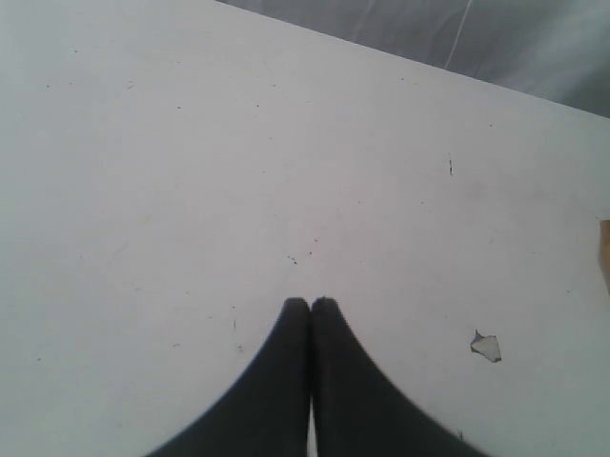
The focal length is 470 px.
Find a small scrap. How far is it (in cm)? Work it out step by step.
Pixel: (486, 347)
Opposite edges: (473, 340), (500, 352)
Size in pixels = √((500 - 473)² + (352 - 340)²) = 30 px
True size ≈ 1.8 cm
Distance from the camera = focal length × true size / size in pixels = 470 × 1.8 / 30 = 28.2 cm
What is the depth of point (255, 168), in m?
0.39
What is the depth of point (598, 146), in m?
0.58
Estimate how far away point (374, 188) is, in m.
0.41
